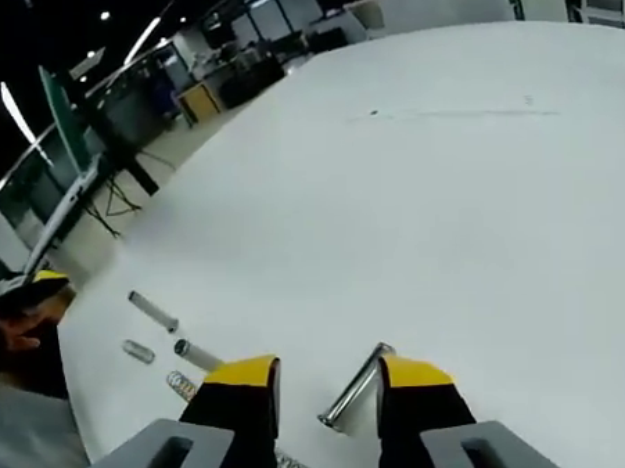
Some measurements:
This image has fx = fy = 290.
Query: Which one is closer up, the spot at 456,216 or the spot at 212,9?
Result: the spot at 456,216
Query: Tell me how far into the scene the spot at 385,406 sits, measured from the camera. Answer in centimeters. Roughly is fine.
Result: 8 centimeters
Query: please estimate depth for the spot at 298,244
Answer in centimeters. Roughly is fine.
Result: 27 centimeters
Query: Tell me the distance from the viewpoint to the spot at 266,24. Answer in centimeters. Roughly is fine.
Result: 436 centimeters
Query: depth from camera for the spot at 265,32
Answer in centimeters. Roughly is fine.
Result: 447 centimeters
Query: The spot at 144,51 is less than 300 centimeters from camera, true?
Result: no
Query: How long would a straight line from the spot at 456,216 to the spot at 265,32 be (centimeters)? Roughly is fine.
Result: 574 centimeters
